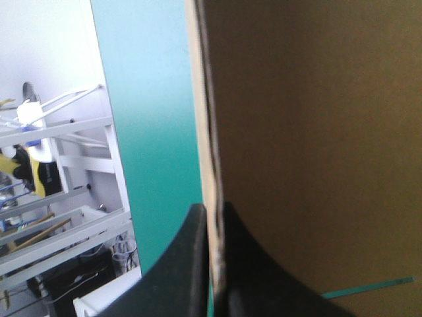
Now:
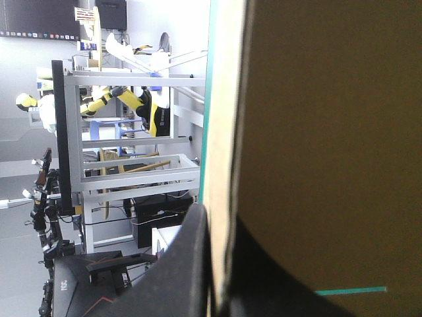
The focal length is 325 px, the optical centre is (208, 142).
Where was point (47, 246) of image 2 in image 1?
out of view
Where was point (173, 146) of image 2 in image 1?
[71, 201]
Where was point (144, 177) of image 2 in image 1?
[46, 246]
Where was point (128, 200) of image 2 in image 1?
[33, 279]
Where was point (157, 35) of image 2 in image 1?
[18, 87]
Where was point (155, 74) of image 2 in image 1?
[28, 128]
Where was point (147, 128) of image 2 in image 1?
[32, 189]
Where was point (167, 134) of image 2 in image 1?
[60, 189]
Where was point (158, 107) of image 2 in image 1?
[40, 163]
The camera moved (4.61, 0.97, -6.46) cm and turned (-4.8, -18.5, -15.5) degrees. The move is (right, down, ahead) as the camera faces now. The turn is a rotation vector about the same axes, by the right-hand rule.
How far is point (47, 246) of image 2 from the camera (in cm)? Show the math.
Match in image 1: out of view, so can't triangulate
Estimated depth ≈ 190.6 cm
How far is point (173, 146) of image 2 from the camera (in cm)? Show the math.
Match in image 1: (71, 201)
Lens distortion: small
Corrected for the turn = (71, 201) rotated by (4.8, 18.5, 15.5) degrees = (177, 148)
Parallax in x = 177 - 173 = 4 px, too small to triangulate
Estimated depth ≈ 335.9 cm
